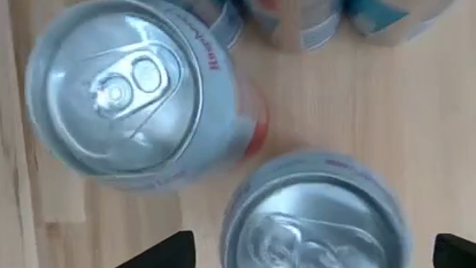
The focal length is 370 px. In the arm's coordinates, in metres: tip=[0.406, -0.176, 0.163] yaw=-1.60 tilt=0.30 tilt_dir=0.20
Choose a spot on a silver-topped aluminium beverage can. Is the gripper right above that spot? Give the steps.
Silver-topped aluminium beverage can: at (314, 249)
Where the gripper would land: (324, 245)
Offset right in the picture ≈ -0.004 m
Offset up in the picture ≈ -0.001 m
Picture right, in the arm's axes = (cos(yaw), sin(yaw)) = (cos(-1.60), sin(-1.60)) = (-0.029, -1.000)
Picture up, in the arm's axes = (-sin(yaw), cos(yaw)) = (1.000, -0.029)
Move = offset right × picture right + offset up × picture up = -0.004 × (-0.029, -1.000) + (-0.001) × (1.000, -0.029) = (-0.001, 0.004) m
Goal = tip + move = (0.406, -0.176) + (-0.001, 0.004) = (0.405, -0.172) m
Distance to move = √((-0.001)² + 0.004²) = 0.004 m
Lined up (within 0.02 m)? 0.004 < 0.02, so yes
